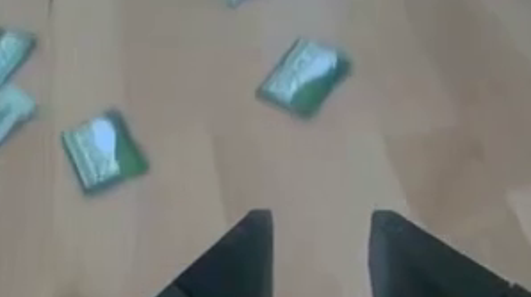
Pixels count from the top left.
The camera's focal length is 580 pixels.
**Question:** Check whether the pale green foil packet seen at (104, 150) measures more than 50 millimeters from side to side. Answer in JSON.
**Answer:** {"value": false}

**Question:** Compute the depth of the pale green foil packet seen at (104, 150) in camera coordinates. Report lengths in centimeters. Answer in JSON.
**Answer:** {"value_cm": 34.2}

